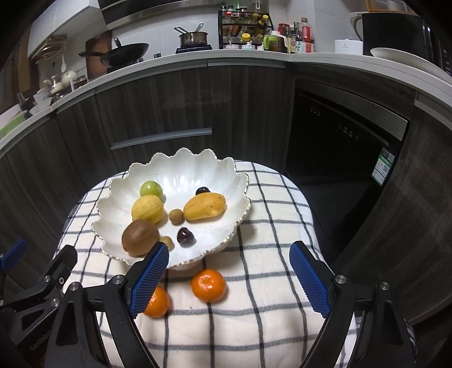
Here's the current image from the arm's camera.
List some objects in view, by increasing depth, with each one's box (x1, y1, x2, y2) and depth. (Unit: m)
1. orange tangerine: [143, 286, 170, 318], 0.173 m
2. orange tangerine: [191, 269, 226, 303], 0.195 m
3. brown kiwi: [121, 219, 160, 257], 0.229 m
4. small brown longan: [160, 236, 175, 251], 0.256 m
5. dark red cherry: [177, 227, 194, 245], 0.260 m
6. yellow lemon: [131, 195, 164, 224], 0.272 m
7. yellow mango: [183, 192, 227, 221], 0.290 m
8. small brown longan: [169, 209, 184, 224], 0.294 m
9. white scalloped bowl: [92, 148, 251, 270], 0.387 m

